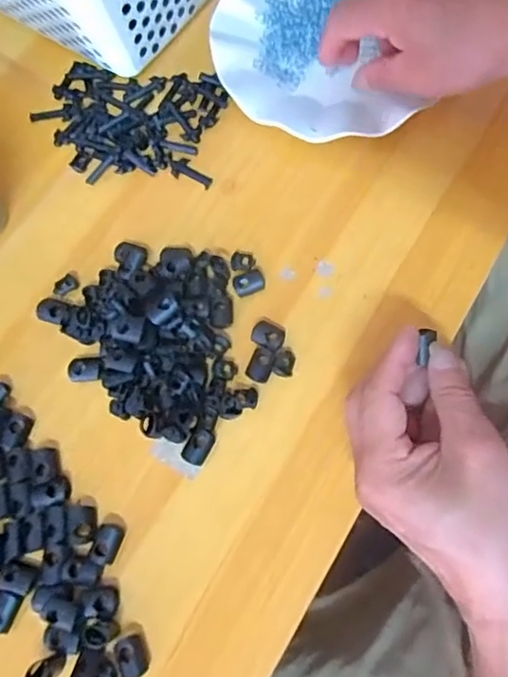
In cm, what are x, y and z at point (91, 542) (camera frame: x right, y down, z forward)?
(-8.9, 11.2, 37.9)

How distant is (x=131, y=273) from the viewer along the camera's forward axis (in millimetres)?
402

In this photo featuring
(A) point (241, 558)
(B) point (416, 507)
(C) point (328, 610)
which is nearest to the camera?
(B) point (416, 507)

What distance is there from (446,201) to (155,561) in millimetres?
281

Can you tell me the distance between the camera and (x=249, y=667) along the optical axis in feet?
1.151

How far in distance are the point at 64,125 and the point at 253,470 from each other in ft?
0.962

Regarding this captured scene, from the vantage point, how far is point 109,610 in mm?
366

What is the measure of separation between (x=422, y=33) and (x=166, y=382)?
254 millimetres

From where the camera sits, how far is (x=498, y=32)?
293mm

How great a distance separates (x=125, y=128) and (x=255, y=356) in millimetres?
203

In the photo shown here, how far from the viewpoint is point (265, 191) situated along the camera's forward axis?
0.421m

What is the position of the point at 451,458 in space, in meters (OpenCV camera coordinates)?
(0.094, 0.054, 0.285)

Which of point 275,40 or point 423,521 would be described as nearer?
point 423,521

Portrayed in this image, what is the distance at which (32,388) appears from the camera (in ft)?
1.363

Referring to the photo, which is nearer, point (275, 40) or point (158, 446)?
point (158, 446)

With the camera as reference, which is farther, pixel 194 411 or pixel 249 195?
pixel 249 195

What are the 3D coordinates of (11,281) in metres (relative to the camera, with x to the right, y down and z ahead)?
(-0.162, -0.044, 0.433)

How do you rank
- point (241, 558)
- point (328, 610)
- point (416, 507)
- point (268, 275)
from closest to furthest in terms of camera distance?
point (416, 507) < point (241, 558) < point (268, 275) < point (328, 610)

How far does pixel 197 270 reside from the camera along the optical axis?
15.99 inches

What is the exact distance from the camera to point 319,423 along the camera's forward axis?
0.367 m

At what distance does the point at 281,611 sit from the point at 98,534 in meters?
0.113

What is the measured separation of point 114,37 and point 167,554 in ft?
1.119

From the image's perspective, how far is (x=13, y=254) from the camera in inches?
17.30
